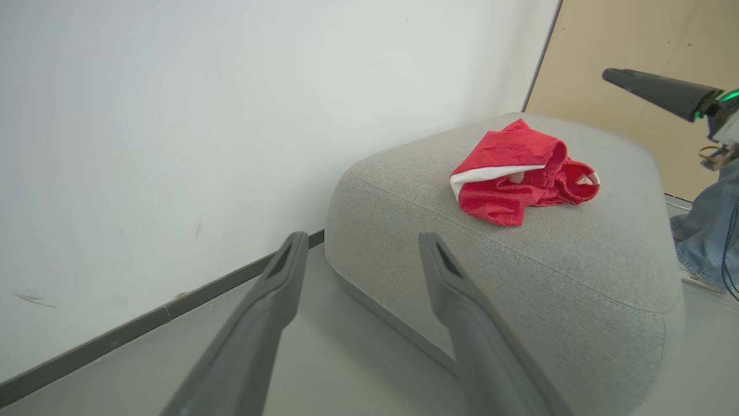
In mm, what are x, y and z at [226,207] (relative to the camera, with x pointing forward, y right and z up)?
(603, -306, -14)

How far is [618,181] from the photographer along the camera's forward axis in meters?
0.53

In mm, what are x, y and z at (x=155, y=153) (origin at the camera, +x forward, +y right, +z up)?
(464, -358, 80)

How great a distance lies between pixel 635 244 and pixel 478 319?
0.45 metres

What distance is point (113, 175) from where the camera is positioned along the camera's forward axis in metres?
0.43

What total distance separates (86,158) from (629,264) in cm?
75.3

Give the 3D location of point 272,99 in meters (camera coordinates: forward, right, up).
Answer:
(0.577, -0.199, 0.210)

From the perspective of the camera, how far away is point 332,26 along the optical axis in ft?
1.99

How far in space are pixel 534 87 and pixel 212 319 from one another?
1839mm

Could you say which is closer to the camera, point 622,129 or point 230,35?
point 230,35

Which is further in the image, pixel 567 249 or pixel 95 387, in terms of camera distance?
pixel 95 387

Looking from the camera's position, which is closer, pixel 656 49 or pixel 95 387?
pixel 95 387

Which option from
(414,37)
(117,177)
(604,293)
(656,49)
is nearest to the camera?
(604,293)

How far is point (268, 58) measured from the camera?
0.54 meters

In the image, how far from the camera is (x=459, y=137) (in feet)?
2.31

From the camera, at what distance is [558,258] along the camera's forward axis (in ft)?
1.15

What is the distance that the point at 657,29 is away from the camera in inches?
46.46

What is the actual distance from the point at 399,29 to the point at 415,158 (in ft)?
1.40

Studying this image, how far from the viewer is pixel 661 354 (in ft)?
0.99

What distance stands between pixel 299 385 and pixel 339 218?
1.038 feet

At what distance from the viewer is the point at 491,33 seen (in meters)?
1.11

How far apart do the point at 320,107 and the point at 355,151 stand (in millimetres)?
190

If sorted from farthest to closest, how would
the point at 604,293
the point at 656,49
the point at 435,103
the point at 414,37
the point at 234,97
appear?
the point at 656,49 > the point at 435,103 > the point at 414,37 > the point at 234,97 > the point at 604,293
